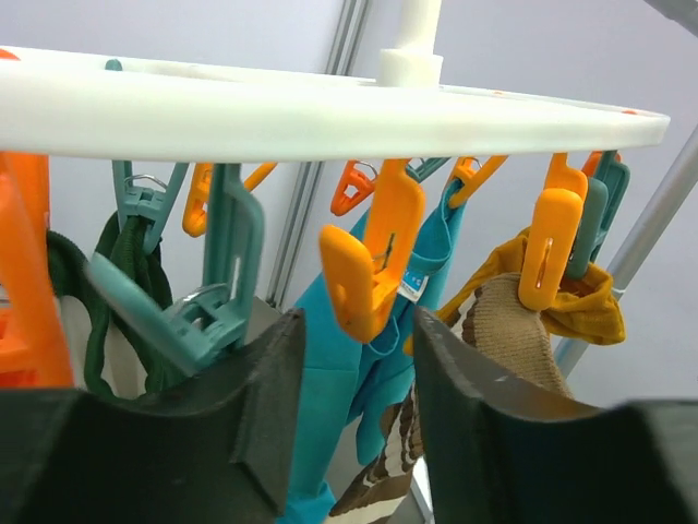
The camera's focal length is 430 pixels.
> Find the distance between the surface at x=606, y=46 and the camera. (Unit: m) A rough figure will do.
0.51m
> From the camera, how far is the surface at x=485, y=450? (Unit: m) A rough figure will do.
0.06m
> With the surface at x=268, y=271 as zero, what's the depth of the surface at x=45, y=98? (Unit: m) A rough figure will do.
-0.82m
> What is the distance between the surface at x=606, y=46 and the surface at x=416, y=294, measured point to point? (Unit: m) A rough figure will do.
0.45m
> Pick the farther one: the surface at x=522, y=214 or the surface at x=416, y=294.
the surface at x=522, y=214
